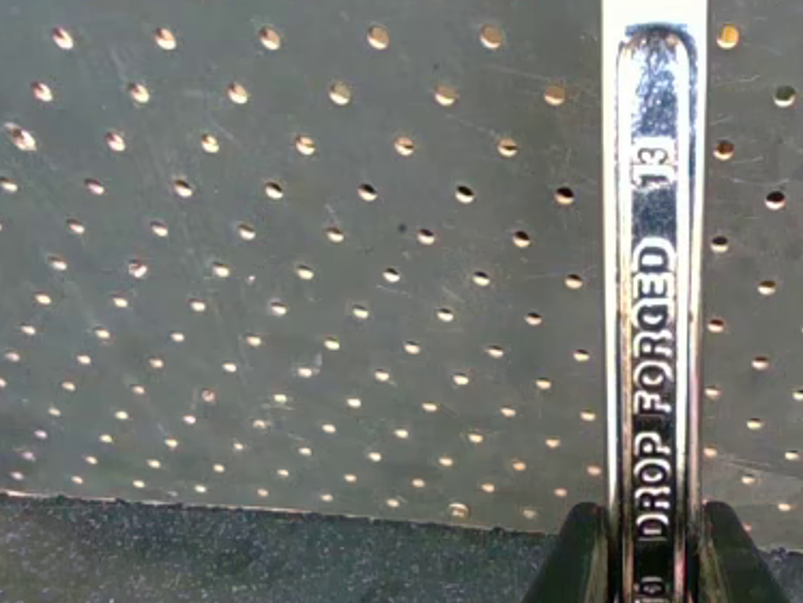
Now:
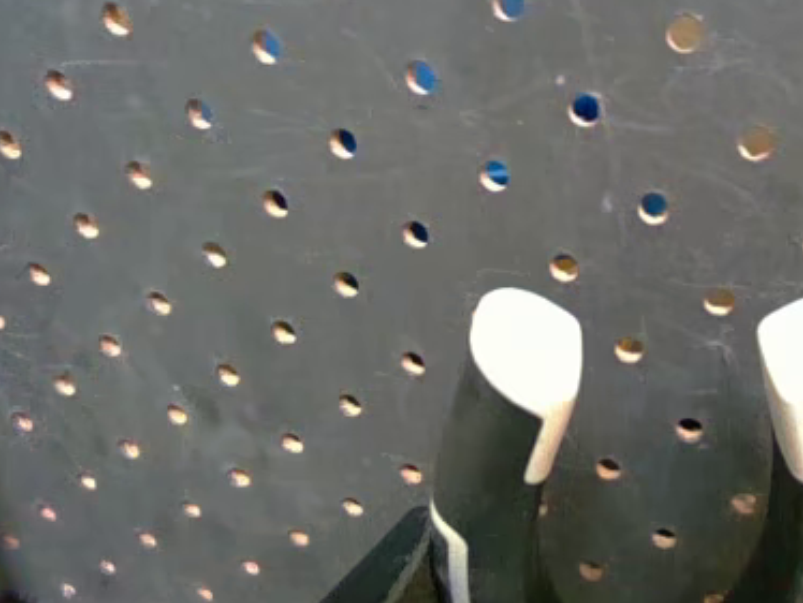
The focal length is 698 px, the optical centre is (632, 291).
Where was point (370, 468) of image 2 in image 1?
out of view
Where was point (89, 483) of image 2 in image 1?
[763, 291]
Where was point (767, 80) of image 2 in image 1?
out of view
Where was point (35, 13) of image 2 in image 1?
out of view
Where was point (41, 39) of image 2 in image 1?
out of view
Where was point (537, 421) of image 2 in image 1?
out of view
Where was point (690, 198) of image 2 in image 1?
out of view
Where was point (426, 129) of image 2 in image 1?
out of view
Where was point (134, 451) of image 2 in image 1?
out of view
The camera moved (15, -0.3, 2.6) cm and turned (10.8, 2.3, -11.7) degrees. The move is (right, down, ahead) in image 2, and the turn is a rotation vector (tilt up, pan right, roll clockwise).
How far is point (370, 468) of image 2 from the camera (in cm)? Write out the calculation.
In image 1: out of view, so can't triangulate
Depth by eye ≈ 14.2 cm
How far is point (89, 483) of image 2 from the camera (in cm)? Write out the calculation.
In image 1: (763, 291)
Lens distortion: too large to triangulate
Depth by eye ≈ 16.0 cm
